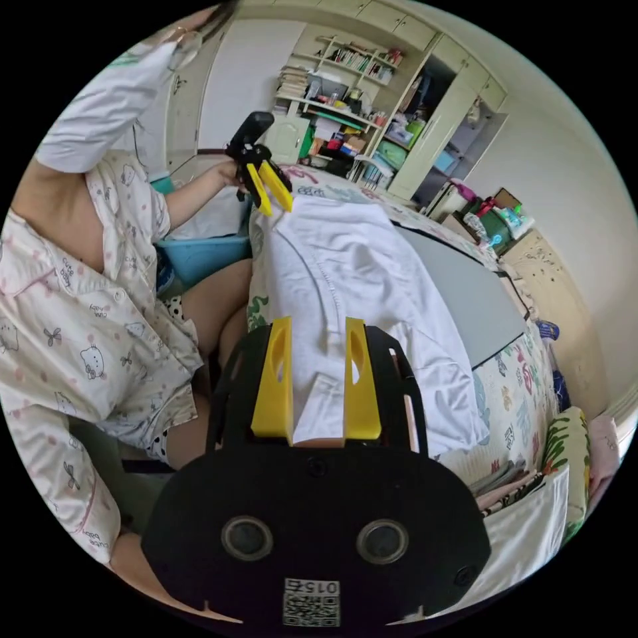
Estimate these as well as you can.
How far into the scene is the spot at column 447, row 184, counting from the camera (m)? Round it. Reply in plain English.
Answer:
In this image, the depth of the spot at column 447, row 184 is roughly 2.41 metres.
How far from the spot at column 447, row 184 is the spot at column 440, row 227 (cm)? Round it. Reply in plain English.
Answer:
Measured point to point, the spot at column 440, row 227 and the spot at column 447, row 184 are 240 centimetres apart.
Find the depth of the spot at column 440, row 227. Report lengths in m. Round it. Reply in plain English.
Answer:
The estimated depth of the spot at column 440, row 227 from the camera is 1.34 metres.
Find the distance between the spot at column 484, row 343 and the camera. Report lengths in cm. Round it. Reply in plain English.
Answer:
Relative to the camera, the spot at column 484, row 343 sits at a depth of 52 centimetres.
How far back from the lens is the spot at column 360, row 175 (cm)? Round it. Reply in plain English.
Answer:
In this image, the depth of the spot at column 360, row 175 is roughly 281 centimetres.
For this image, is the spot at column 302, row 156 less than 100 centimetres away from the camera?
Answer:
Nope
